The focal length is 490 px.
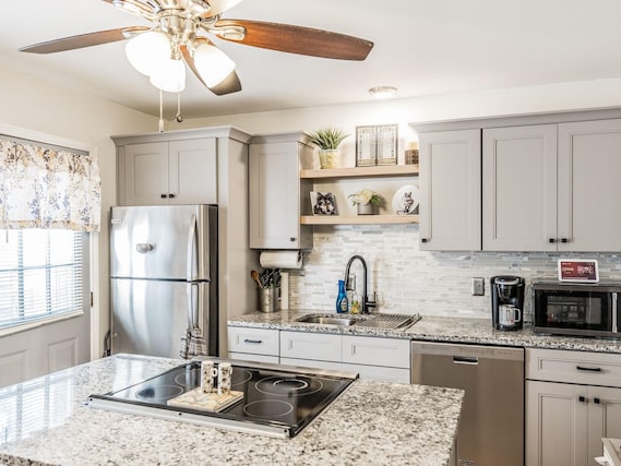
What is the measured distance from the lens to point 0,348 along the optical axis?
2788mm

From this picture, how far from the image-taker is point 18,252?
2.91m

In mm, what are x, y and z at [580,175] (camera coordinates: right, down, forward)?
(1586, -340, 2838)

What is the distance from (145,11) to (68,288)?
243 cm

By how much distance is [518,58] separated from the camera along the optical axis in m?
2.70

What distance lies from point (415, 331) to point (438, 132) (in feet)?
4.15

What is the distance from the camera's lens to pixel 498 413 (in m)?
2.69

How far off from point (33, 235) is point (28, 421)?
1828 millimetres

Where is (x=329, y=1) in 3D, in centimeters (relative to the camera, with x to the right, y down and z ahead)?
(8, -97, 204)

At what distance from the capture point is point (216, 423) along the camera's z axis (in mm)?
1424

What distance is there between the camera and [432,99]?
3439 millimetres

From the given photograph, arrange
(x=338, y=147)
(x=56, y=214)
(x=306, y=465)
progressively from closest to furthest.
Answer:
(x=306, y=465), (x=56, y=214), (x=338, y=147)

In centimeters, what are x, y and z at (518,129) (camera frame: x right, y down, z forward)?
(127, -63, 295)

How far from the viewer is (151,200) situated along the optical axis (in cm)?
360

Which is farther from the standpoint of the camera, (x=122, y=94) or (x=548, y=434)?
(x=122, y=94)

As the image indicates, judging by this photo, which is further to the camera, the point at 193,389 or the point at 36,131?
the point at 36,131

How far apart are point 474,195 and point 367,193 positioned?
0.73 m

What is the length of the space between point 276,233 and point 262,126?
95 cm

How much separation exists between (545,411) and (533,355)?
31cm

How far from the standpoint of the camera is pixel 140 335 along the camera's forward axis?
3391 mm

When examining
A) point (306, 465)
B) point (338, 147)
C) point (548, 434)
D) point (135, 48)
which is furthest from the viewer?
point (338, 147)

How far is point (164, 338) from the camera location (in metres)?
3.30

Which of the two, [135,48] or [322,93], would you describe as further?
[322,93]
